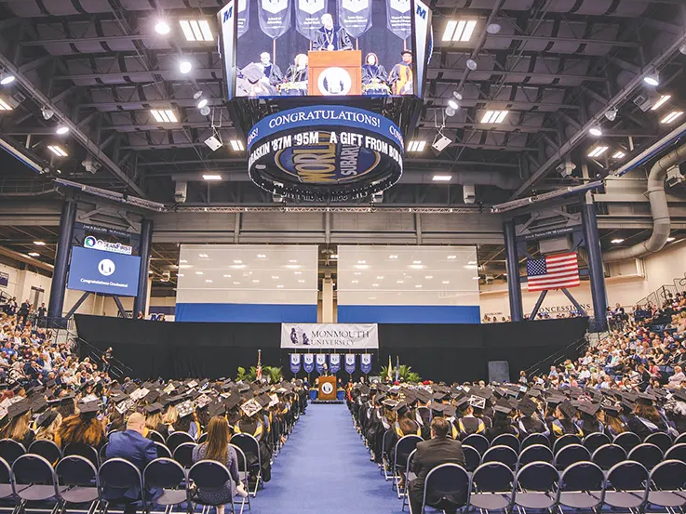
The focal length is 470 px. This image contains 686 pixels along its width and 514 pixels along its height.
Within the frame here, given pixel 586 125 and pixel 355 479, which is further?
pixel 586 125

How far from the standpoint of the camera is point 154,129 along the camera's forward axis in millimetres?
17934

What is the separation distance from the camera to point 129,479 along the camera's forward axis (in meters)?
3.89

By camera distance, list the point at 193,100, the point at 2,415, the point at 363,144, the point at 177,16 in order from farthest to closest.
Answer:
the point at 193,100, the point at 177,16, the point at 363,144, the point at 2,415

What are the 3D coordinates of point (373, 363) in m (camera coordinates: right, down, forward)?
(1.45, 5.16, 22.56)

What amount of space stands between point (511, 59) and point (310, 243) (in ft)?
42.2

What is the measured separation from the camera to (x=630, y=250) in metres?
27.0

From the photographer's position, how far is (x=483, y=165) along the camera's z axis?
73.6 ft

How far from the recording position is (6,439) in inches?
197

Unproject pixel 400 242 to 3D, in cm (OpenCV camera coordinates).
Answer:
(292, -76, 2392)

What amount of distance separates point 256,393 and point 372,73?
6.89 m

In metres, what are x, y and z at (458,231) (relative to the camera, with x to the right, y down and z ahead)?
(5.89, -1.29, 24.08)

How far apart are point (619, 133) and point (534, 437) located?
47.7ft

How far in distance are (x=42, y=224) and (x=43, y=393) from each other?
16299 mm

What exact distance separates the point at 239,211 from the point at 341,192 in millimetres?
12742

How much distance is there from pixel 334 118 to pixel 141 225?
1785 cm

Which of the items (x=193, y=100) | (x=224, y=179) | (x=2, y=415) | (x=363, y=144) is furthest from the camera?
(x=224, y=179)

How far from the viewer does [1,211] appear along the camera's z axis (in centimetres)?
2205

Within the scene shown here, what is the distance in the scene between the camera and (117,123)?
17512 millimetres

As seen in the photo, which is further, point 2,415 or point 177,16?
point 177,16

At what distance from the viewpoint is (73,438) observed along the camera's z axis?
468cm

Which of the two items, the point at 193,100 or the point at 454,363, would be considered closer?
the point at 193,100

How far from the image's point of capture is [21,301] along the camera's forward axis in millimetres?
29845
